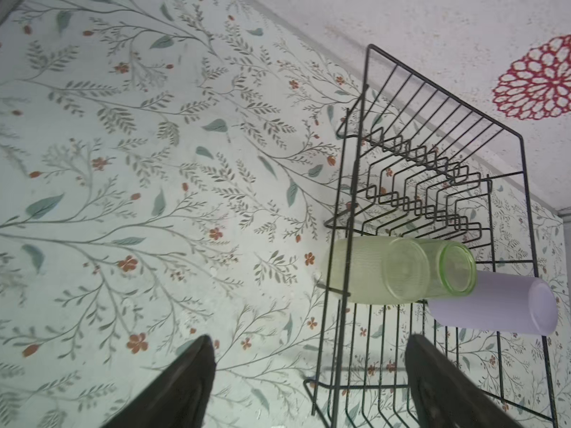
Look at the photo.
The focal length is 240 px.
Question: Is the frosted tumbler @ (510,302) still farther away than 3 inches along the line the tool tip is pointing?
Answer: Yes

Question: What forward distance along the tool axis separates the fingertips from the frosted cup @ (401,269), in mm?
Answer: Something like 116 millimeters.

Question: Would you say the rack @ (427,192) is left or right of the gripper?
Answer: Going by the photo, right.

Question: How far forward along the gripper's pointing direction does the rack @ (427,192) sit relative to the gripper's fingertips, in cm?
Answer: 36.7 centimeters.

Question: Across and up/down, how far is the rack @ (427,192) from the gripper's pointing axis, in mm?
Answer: Move 228 millimeters to the right and 88 millimeters down.

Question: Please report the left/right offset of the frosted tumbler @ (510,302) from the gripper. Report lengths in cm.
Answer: Around 23.8 centimeters to the right.

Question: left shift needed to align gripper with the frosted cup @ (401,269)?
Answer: No

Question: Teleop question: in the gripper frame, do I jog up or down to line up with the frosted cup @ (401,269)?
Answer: Go down.

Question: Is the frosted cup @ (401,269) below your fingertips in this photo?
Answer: No.

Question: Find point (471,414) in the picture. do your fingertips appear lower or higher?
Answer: The fingertips are higher in the picture.

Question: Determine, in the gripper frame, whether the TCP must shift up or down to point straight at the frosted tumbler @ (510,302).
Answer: Move the gripper down.

